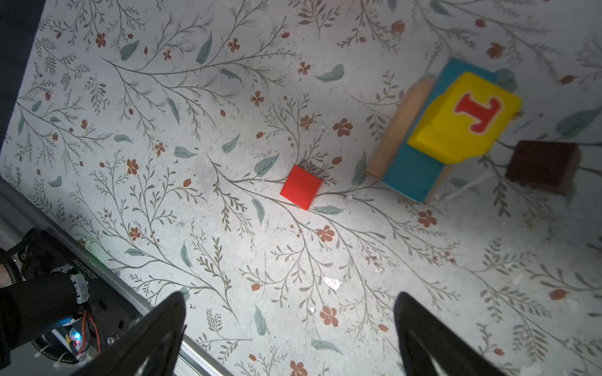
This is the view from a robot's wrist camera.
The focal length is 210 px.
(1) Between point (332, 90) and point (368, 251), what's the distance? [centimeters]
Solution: 14.6cm.
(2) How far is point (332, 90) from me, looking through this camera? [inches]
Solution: 8.0in.
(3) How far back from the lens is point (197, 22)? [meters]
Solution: 0.239m.
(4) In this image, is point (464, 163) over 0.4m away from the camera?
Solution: No.
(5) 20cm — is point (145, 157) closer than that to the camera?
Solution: No.
